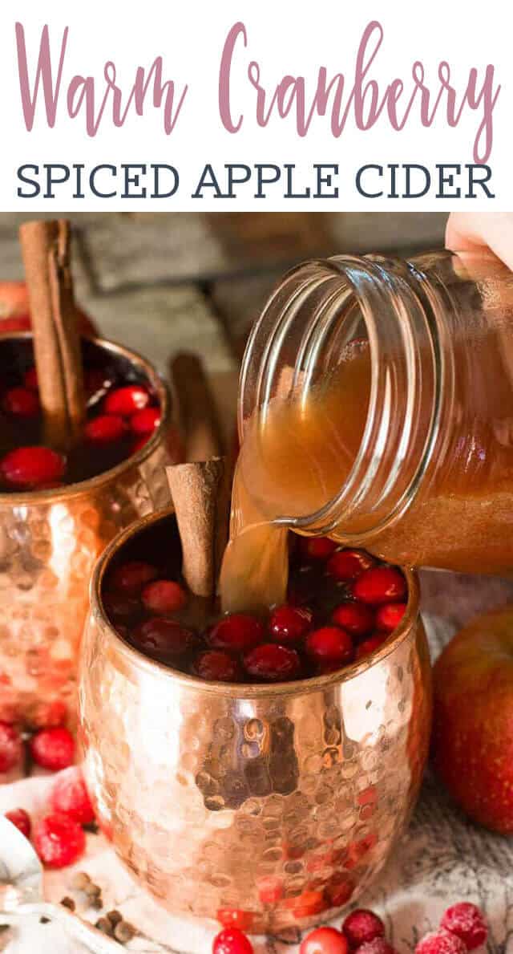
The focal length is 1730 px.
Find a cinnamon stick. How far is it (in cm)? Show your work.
Location: (54, 328)
Opposite edges: (44, 221), (65, 448)
Span in pixels = sqrt((65 - 44)^2 + (448 - 221)^2) = 228 px
True span ≈ 6.8 cm
Distance = focal length * true span / span in pixels = 1730 * 6.8 / 228 = 51.6 cm
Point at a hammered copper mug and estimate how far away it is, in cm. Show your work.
Location: (251, 769)
Opposite edges: (82, 728), (411, 806)
Span in pixels = sqrt((411 - 82)^2 + (806 - 728)^2) = 338 px
True span ≈ 8.5 cm
Distance = focal length * true span / span in pixels = 1730 * 8.5 / 338 = 43.5 cm
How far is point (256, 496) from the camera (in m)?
0.456
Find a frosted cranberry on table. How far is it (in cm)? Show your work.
Location: (58, 841)
Opposite edges: (49, 815), (66, 866)
Span in pixels = sqrt((66 - 49)^2 + (866 - 815)^2) = 54 px
True span ≈ 1.5 cm
Distance = focal length * true span / span in pixels = 1730 * 1.5 / 54 = 48.1 cm
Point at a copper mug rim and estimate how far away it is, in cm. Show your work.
Location: (232, 687)
Opposite edges: (90, 606), (378, 661)
Span in pixels = sqrt((378 - 90)^2 + (661 - 606)^2) = 293 px
True span ≈ 7.3 cm
Distance = focal length * true span / span in pixels = 1730 * 7.3 / 293 = 43.1 cm
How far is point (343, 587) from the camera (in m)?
0.473
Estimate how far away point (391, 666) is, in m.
0.437
